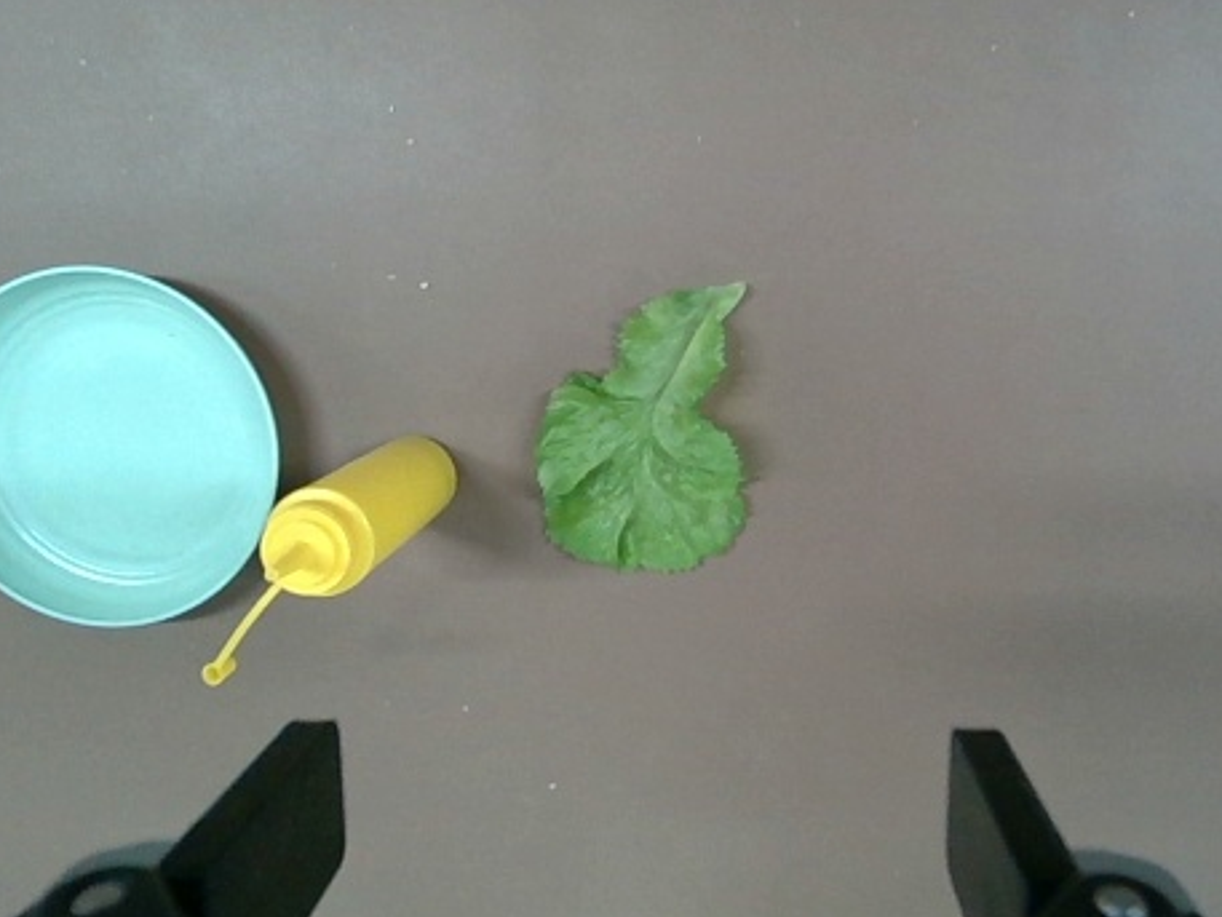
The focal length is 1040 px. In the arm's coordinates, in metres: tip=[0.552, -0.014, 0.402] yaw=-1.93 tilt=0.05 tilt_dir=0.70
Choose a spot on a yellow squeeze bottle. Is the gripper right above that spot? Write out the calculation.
Yellow squeeze bottle: at (338, 525)
Going straight down, the gripper lands at: (727, 416)
Offset right in the picture ≈ -0.156 m
Offset up in the picture ≈ -0.023 m
Picture right, in the arm's axes = (cos(yaw), sin(yaw)) = (cos(-1.93), sin(-1.93)) = (-0.352, -0.936)
Picture up, in the arm's axes = (-sin(yaw), cos(yaw)) = (0.936, -0.352)
Move = offset right × picture right + offset up × picture up = -0.156 × (-0.352, -0.936) + (-0.023) × (0.936, -0.352) = (0.033, 0.154) m
Goal = tip + move = (0.552, -0.014) + (0.033, 0.154) = (0.585, 0.140) m
Distance to move = √(0.033² + 0.154²) = 0.157 m
Lined up (within 0.02 m)? 0.157 ≥ 0.02, so no
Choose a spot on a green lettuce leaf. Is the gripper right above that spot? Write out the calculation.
Green lettuce leaf: at (643, 479)
Going straight down, the gripper lands at: (727, 416)
Offset right in the picture ≈ -0.045 m
Offset up in the picture ≈ -0.033 m
Picture right, in the arm's axes = (cos(yaw), sin(yaw)) = (cos(-1.93), sin(-1.93)) = (-0.352, -0.936)
Picture up, in the arm's axes = (-sin(yaw), cos(yaw)) = (0.936, -0.352)
Move = offset right × picture right + offset up × picture up = -0.045 × (-0.352, -0.936) + (-0.033) × (0.936, -0.352) = (-0.015, 0.054) m
Goal = tip + move = (0.552, -0.014) + (-0.015, 0.054) = (0.537, 0.040) m
Distance to move = √((-0.015)² + 0.054²) = 0.056 m
Lined up (within 0.02 m)? 0.056 ≥ 0.02, so no
